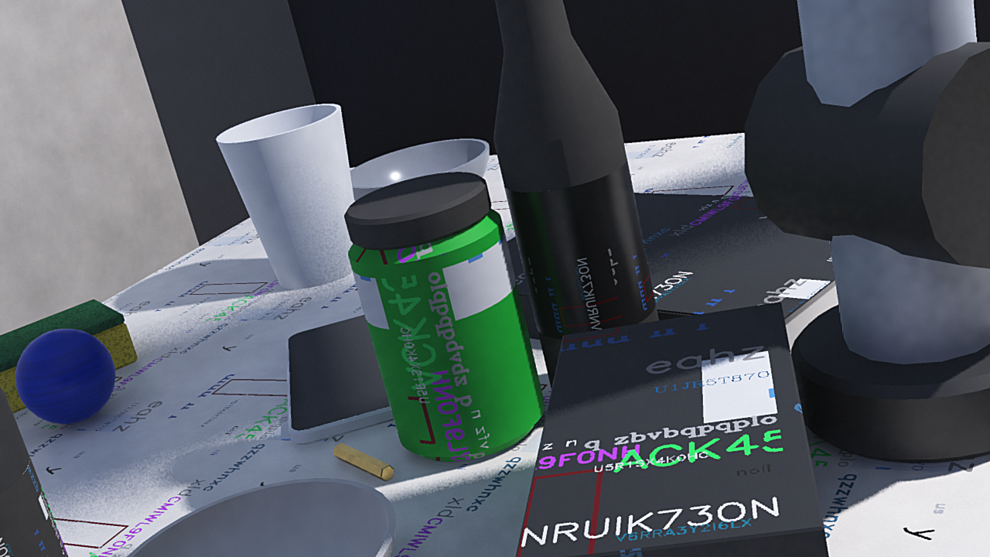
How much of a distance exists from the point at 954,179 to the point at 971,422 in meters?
0.098

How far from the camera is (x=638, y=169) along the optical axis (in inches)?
39.80

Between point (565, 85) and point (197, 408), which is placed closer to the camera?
point (565, 85)

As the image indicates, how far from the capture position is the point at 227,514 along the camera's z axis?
0.555 m

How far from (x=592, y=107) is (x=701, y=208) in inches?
9.18

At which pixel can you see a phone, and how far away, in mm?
(333, 382), 715 mm

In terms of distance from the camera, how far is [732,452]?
42.8cm

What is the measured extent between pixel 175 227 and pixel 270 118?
466 mm

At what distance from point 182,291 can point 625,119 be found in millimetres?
3160

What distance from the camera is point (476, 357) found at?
58.6 cm

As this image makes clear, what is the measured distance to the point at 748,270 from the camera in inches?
26.80

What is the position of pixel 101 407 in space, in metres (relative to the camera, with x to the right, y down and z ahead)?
(-0.235, 0.077, 0.765)

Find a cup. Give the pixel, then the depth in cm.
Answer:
(295, 190), 88.3 cm

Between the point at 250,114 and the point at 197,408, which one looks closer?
the point at 197,408

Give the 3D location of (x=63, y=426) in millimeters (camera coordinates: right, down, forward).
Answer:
(-259, 89, 769)

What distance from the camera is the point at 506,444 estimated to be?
60.5cm

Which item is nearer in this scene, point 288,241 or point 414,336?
point 414,336

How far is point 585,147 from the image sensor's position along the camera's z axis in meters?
0.580

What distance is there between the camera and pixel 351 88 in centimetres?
471.5
